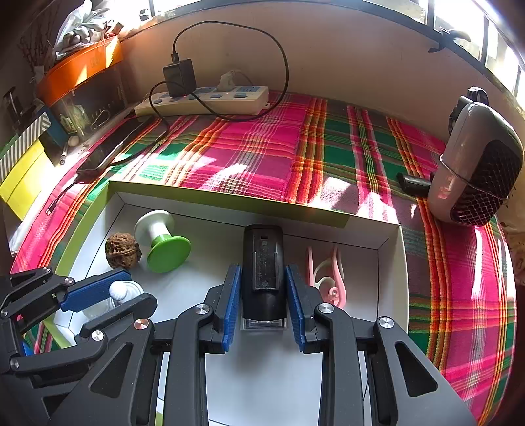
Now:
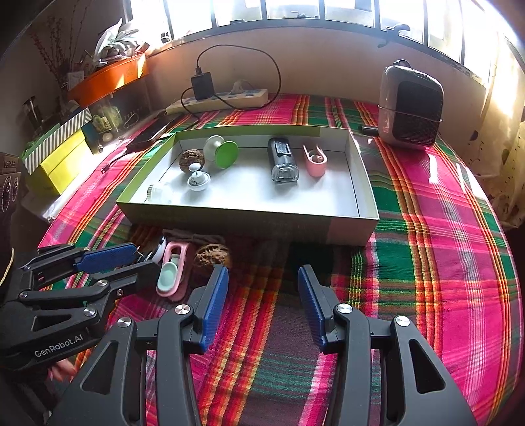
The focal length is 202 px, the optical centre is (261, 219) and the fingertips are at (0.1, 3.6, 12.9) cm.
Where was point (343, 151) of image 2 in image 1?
[376, 249]
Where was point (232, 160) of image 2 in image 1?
[181, 261]
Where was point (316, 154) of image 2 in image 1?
[329, 281]
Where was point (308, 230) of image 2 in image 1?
out of view
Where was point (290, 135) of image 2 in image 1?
[288, 219]
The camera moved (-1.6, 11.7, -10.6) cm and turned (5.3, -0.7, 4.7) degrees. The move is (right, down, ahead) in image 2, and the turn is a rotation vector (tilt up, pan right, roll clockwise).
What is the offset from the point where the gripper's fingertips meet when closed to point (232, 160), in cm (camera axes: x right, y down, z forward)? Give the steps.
Match in image 1: (181, 261)
Lens distortion: small
Corrected for the turn = (181, 261) rotated by (-5.3, 0.7, -4.7) degrees = (186, 287)
Disparity in y = 287 - 160 = 127 px
Pixels from centre = 287 - 219 = 68 px
Depth = (focal length * move down - pixels from centre * move ahead) / disparity = (202 * 11.7 - 68 * (-10.6)) / 127 = (2363.4 - (-720.8)) / 127 = 3084.2 / 127 = 24.3 cm
Right of the camera: about -3.5 cm
Down from the camera: about -7.4 cm
From the fingertips = (right, down, depth) - fingertips = (-3.5, -7.4, 24.3) - (0.1, 3.6, 12.9) = (-3.6, -11.0, 11.4) cm
Between the fingers? no
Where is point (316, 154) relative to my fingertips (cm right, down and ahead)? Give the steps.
Match in image 1: (329, 281)
Lens distortion: small
Corrected for the turn = (329, 281) rotated by (-5.3, 0.7, -4.7) degrees = (340, 296)
Disparity in y = 296 - 154 = 142 px
Pixels from centre = 296 - 219 = 77 px
Depth = (focal length * move down - pixels from centre * move ahead) / disparity = (202 * 11.7 - 77 * (-10.6)) / 142 = (2363.4 - (-816.2)) / 142 = 3179.6 / 142 = 22.4 cm
Right of the camera: about 6.6 cm
Down from the camera: about -7.7 cm
From the fingertips = (right, down, depth) - fingertips = (6.6, -7.7, 22.4) - (0.1, 3.6, 12.9) = (6.5, -11.3, 9.5) cm
Between the fingers? no
